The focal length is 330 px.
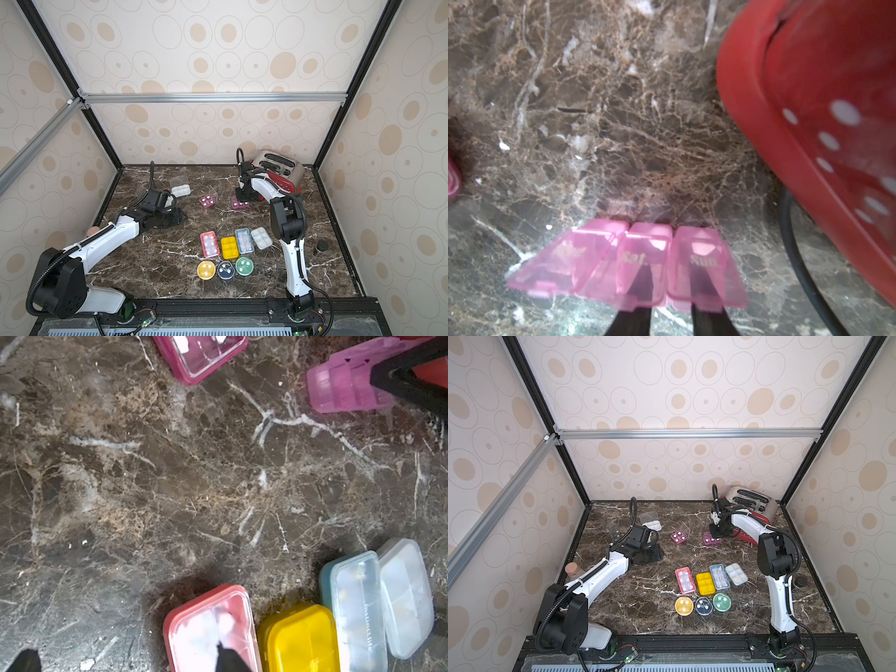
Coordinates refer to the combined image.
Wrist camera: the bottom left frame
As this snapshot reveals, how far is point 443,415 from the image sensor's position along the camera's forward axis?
11.25 inches

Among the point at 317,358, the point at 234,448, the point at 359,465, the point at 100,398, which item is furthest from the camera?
the point at 359,465

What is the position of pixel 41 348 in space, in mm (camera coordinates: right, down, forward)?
(-102, -84, 165)

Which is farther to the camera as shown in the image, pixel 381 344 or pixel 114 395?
pixel 381 344

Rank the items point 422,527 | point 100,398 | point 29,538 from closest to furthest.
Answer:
point 29,538 → point 100,398 → point 422,527

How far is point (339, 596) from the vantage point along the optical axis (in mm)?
319

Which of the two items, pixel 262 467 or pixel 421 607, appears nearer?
pixel 262 467

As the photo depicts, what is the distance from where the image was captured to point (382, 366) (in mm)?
308

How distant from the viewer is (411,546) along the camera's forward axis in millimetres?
395

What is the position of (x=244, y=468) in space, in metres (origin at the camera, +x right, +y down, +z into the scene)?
(0.013, -0.026, 0.273)

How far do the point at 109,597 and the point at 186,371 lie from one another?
145mm

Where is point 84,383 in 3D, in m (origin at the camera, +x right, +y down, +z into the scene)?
(-0.083, -0.069, 0.183)

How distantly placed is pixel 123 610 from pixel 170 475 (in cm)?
8.9

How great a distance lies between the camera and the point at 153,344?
21.5 cm

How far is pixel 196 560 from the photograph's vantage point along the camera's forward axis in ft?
0.801

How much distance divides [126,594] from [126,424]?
0.337 feet

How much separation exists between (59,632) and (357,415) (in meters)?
0.325

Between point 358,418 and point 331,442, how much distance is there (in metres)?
0.047

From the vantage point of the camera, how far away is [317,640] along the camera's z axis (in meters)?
0.300

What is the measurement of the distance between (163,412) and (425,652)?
0.412 meters

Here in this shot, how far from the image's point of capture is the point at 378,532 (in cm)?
39.6

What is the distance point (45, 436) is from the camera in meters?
0.168

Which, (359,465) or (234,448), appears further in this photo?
(359,465)
